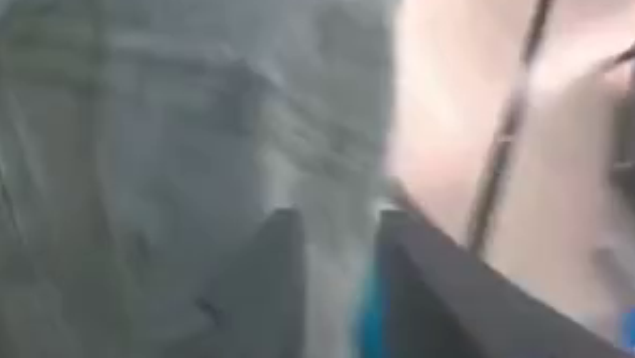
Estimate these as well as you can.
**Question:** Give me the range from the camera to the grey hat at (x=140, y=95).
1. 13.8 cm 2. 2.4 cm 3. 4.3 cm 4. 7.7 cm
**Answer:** 1

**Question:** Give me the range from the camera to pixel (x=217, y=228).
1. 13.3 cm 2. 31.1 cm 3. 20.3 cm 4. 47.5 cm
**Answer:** 1

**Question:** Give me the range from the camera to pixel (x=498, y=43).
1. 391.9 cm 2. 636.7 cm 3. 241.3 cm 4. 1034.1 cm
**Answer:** 3

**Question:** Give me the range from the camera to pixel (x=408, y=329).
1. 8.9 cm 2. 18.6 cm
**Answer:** 1

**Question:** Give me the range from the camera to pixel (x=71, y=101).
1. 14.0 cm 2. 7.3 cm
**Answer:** 1

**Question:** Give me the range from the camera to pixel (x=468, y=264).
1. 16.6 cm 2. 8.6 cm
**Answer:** 2

